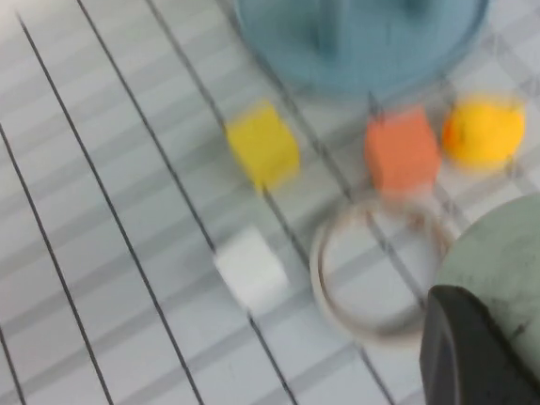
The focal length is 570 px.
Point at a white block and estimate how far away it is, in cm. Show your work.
Pixel: (252, 271)
Opposite edges: (229, 240), (275, 303)
Span in pixels = √((275 - 229)² + (303 - 240)²) = 78 px
Physical span ≈ 5.0 cm
Depth = focal length · physical span / span in pixels = 570 · 5.0 / 78 = 36.5 cm
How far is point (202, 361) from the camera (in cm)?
34.9
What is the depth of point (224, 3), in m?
0.46
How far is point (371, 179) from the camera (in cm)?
38.6
